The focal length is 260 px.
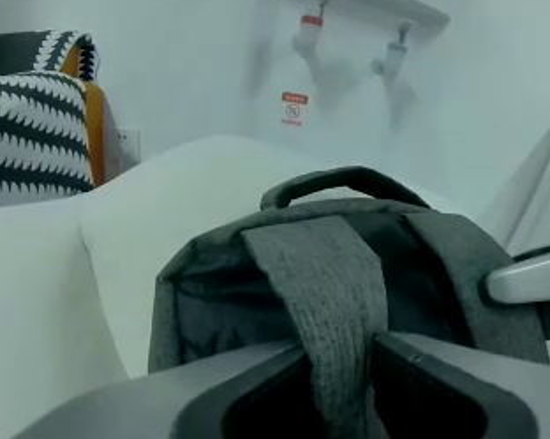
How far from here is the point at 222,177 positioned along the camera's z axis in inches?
9.83

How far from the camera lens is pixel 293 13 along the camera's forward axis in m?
0.275

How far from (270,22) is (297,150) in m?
0.174

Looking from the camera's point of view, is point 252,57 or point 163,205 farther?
point 252,57

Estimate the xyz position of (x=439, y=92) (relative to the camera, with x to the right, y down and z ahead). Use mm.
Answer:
(227, -185, 304)

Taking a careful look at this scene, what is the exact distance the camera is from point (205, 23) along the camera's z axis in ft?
1.750

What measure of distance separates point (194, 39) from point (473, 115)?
0.766m

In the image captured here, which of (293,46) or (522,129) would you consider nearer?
(293,46)

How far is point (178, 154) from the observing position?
268 millimetres

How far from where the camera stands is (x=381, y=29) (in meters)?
0.277

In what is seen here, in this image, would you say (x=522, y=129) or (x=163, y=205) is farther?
(x=522, y=129)

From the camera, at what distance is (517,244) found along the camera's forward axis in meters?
0.756

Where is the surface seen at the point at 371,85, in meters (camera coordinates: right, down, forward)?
(0.126, -0.188, 0.324)

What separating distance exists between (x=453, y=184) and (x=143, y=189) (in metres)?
0.811

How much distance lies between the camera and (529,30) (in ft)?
1.432

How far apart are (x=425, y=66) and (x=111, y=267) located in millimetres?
434

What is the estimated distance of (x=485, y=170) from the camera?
663mm
